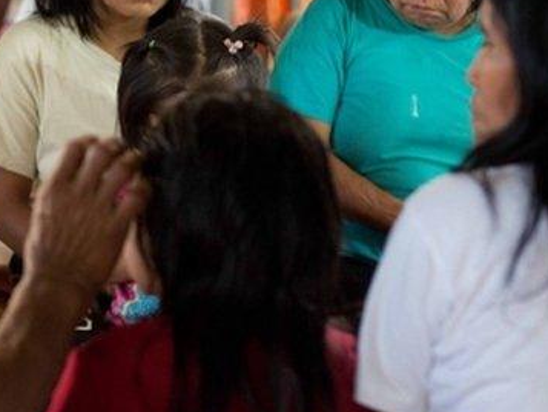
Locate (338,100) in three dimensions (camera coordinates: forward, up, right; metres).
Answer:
(3.35, 0.19, 0.12)

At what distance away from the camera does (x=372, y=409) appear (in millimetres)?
2085

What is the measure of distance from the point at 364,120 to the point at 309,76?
5.2 inches

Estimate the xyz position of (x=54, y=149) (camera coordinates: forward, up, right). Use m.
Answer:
(3.31, 0.10, -0.40)

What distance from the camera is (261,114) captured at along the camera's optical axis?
2128 millimetres

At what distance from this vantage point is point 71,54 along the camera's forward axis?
334 centimetres

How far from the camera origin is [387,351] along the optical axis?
1984 mm

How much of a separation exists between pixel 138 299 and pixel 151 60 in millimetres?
376

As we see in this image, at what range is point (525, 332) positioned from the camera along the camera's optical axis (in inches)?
75.9

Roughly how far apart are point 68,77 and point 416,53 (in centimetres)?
64

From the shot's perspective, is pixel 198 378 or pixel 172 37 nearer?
pixel 198 378

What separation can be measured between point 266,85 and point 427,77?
1.30 ft

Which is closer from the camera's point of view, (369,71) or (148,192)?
(148,192)

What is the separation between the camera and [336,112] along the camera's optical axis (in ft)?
11.0

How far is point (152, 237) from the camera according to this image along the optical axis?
210cm

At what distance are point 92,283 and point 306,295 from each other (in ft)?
0.85

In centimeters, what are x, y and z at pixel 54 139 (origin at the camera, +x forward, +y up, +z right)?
(332, 12, -40)

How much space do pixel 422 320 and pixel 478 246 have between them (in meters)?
0.10

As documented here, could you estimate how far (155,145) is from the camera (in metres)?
2.13

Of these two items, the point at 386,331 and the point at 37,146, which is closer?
the point at 386,331

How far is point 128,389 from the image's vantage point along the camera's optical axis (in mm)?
2041
